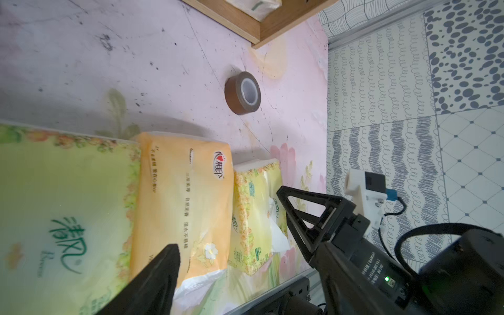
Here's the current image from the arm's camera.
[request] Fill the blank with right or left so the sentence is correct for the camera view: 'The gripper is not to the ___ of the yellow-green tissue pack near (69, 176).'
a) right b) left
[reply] b
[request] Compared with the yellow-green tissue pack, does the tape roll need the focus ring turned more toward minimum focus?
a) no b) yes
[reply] a
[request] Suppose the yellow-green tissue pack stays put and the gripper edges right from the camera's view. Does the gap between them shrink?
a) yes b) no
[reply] b
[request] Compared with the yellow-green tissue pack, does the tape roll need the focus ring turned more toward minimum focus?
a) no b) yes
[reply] a
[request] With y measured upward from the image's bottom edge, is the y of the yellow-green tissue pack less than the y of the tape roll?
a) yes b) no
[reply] a
